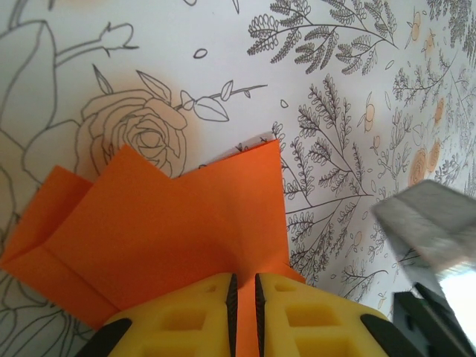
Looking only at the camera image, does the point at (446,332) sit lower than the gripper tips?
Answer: yes
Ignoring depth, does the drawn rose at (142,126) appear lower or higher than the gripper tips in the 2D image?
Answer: higher
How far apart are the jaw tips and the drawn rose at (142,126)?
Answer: ~2.3 in
